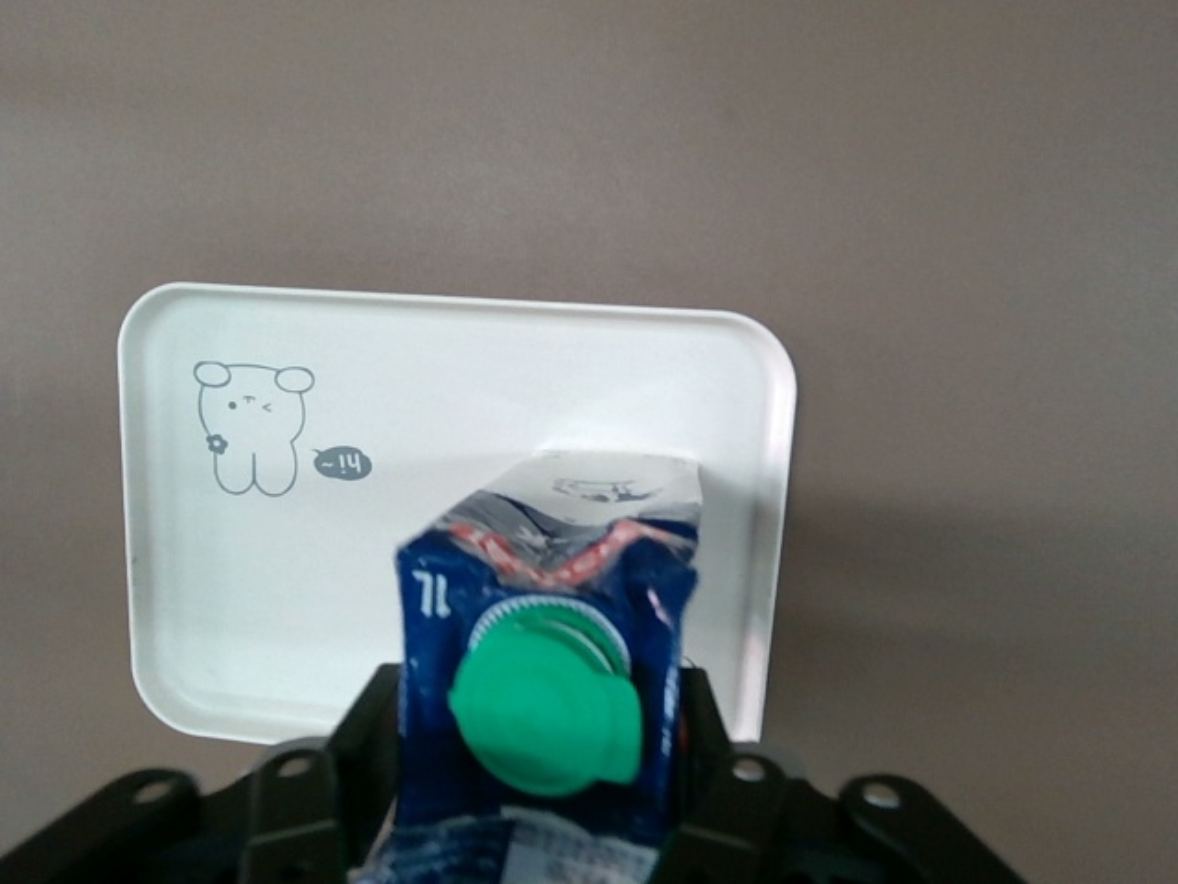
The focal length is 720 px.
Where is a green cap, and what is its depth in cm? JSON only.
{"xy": [545, 709], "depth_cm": 12.3}
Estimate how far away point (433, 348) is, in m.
0.323
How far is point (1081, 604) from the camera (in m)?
0.310
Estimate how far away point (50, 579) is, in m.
0.360
